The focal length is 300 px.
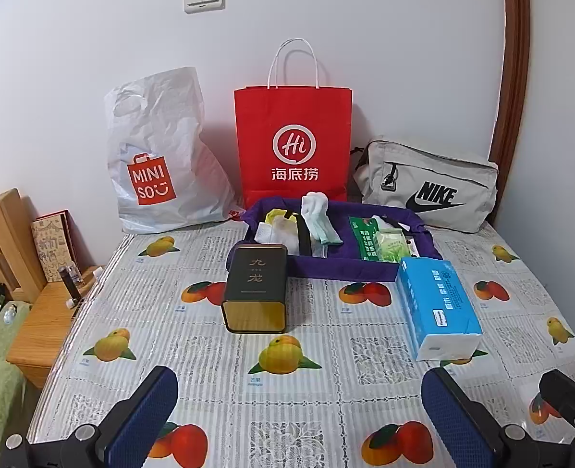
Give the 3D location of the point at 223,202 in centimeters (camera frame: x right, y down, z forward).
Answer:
(-13.5, -6.8, 61.2)

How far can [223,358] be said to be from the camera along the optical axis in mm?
343

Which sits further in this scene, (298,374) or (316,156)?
(316,156)

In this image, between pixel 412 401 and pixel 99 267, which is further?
pixel 99 267

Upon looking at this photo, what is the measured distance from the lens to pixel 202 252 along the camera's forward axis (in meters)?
0.535

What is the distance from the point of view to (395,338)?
1.197 feet

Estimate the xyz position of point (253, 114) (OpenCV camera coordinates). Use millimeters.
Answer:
(-67, -237, 549)

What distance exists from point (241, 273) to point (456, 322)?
0.285 metres

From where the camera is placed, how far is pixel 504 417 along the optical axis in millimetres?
235

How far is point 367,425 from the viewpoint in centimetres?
25.9

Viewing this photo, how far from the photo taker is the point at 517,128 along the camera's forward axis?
61.8 cm

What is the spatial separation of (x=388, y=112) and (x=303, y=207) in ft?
1.232

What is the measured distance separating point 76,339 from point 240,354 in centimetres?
27.1

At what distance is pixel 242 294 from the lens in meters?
0.353

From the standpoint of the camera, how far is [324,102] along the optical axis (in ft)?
1.748

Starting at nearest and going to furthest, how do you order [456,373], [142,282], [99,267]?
[456,373] < [142,282] < [99,267]

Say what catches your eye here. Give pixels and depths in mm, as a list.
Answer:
- blue tissue pack (439, 305): 336 mm
- green packet (370, 237): 526 mm
- dark tea tin (257, 288): 361 mm
- purple fabric tray (334, 271): 459 mm
- table (295, 384): 307 mm
- red paper bag (293, 144): 577 mm

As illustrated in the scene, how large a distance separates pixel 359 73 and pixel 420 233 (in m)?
0.404
